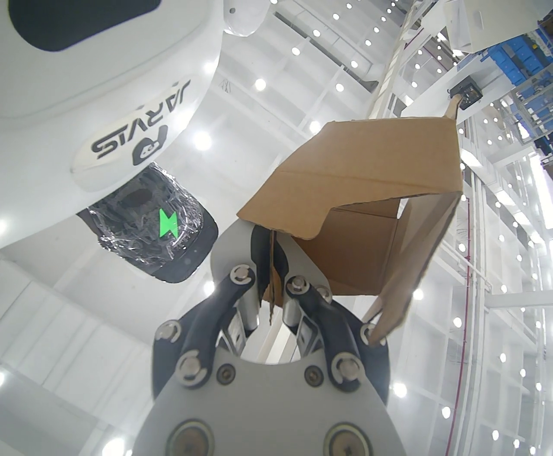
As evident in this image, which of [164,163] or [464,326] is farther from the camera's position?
[464,326]

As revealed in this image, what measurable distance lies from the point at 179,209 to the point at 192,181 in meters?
6.278

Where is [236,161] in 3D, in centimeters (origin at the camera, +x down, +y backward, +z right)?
(-218.6, -652.1, -106.8)

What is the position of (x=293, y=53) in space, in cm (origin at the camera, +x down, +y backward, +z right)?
(-672.1, -752.2, 90.9)

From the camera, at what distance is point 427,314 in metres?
6.477

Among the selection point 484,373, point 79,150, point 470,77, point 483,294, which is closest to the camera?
point 79,150

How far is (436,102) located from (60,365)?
10.375 m

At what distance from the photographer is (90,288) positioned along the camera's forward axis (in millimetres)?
4256

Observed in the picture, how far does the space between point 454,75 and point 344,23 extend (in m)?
5.818

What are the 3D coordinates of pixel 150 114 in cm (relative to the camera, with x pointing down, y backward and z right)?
(-6.7, -11.5, -6.8)

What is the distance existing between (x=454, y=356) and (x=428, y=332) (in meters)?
1.267

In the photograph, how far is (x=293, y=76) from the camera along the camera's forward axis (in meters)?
7.452

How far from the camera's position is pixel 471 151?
684.8cm

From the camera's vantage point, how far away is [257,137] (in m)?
6.834

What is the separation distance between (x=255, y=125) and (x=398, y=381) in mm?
8990

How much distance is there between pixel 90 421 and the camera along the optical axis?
2880mm

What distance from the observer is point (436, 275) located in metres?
6.896

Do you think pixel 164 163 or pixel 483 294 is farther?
pixel 483 294

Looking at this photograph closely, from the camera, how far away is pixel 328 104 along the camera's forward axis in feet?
24.890

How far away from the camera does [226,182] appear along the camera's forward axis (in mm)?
6335

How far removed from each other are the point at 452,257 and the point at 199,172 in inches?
353.95

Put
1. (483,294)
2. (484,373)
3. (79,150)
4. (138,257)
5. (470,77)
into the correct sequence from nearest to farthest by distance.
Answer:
(79,150)
(138,257)
(470,77)
(484,373)
(483,294)

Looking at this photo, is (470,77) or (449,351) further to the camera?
(449,351)
